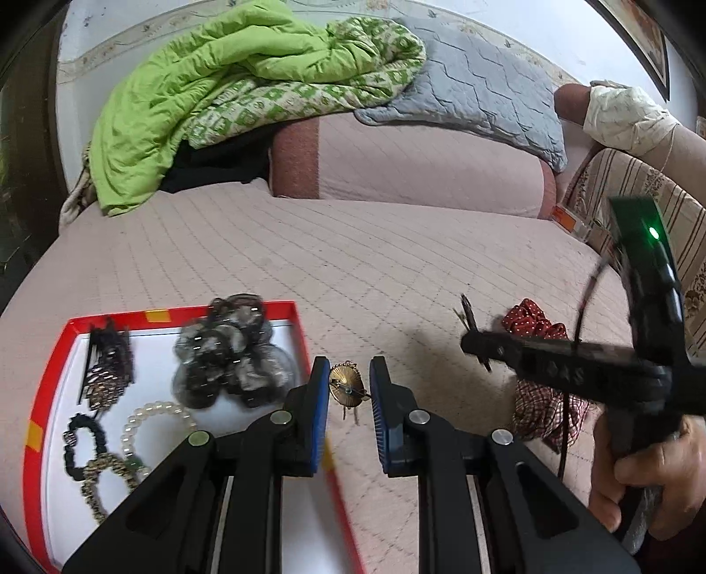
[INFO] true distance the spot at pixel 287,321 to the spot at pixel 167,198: 41.9 centimeters
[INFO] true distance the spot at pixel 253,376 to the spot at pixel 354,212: 37.6 centimeters
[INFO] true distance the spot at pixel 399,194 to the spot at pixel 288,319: 42.1 centimeters
